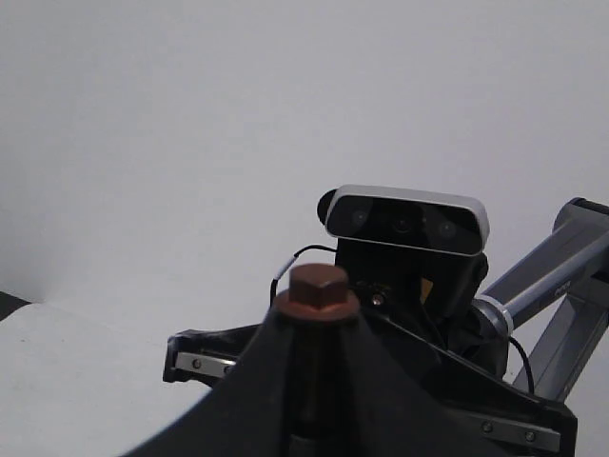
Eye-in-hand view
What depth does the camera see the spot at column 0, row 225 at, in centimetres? Maybe 75.8 centimetres.
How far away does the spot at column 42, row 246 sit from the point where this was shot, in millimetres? Close to 753 millimetres.
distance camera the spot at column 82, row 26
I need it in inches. The depth is 25.9 inches.
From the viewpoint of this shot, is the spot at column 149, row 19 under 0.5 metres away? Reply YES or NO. NO
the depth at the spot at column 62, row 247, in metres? 0.747 metres or so.
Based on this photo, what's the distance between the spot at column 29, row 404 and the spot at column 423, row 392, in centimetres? It's about 60.8 centimetres.
